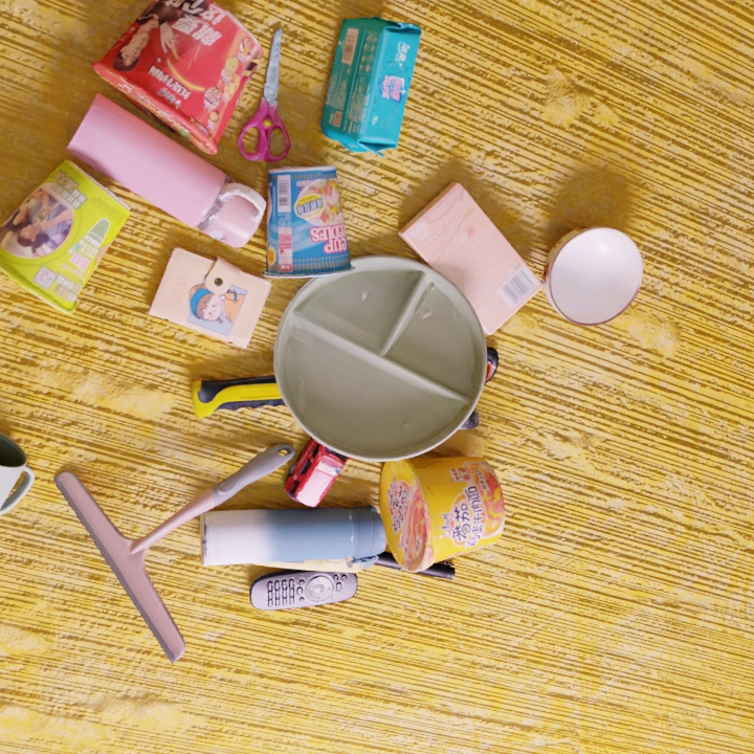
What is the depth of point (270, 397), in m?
1.07
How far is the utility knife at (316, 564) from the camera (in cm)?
117.3
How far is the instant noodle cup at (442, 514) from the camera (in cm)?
113.4
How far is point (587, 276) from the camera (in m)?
1.07
